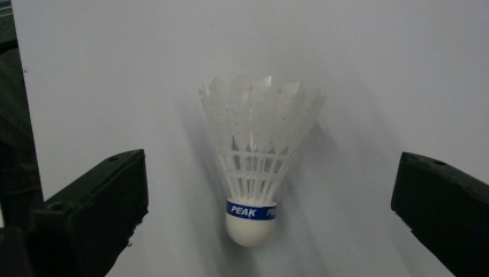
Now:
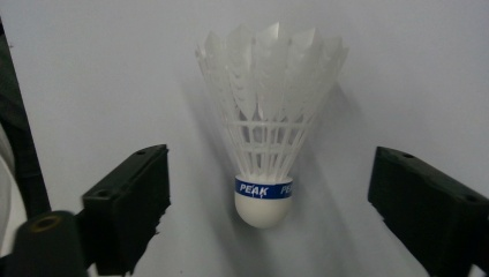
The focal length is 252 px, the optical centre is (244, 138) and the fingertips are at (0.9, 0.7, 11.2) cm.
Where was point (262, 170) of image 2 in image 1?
[251, 194]
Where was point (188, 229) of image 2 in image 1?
[178, 247]
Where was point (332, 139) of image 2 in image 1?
[311, 170]
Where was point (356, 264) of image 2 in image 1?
out of view
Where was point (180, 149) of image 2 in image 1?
[175, 172]
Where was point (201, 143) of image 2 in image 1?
[196, 169]
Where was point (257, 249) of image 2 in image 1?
[245, 267]
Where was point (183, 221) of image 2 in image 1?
[174, 239]
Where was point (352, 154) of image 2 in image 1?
[328, 183]
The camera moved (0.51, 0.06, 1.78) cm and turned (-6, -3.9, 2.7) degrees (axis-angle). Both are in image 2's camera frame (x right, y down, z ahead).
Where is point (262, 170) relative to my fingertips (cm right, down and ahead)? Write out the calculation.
Match in image 1: (251, 194)
Lens distortion: small
Without the rotation = (251, 194) rotated by (6, 3.9, -2.7) degrees = (270, 166)
Disparity in x = 270 − 262 = 8 px, too small to triangulate
Depth ≈ 10.3 cm
Right of the camera = (x − centre x) × depth / focal length = (262 − 244) × 10.3 / 252 = 0.7 cm
Down from the camera = (y − centre y) × depth / focal length = (170 − 138) × 10.3 / 252 = 1.3 cm
From the fingertips = (right, down, depth) − fingertips = (0.7, 1.3, 10.3) − (0.9, 0.7, 11.2) = (-0.2, 0.6, -0.9) cm
Between the fingers? yes
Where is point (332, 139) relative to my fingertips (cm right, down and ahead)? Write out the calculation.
Match in image 1: (311, 170)
Lens distortion: small
Without the rotation = (311, 170) rotated by (6, 3.9, -2.7) degrees = (330, 140)
Disparity in x = 330 − 332 = -2 px, too small to triangulate
Depth ≈ 13.0 cm
Right of the camera = (x − centre x) × depth / focal length = (332 − 244) × 13.0 / 252 = 4.5 cm
Down from the camera = (y − centre y) × depth / focal length = (139 − 138) × 13.0 / 252 = 0.1 cm
From the fingertips = (right, down, depth) − fingertips = (4.5, 0.1, 13.0) − (0.9, 0.7, 11.2) = (3.6, -0.6, 1.8) cm
Between the fingers? no
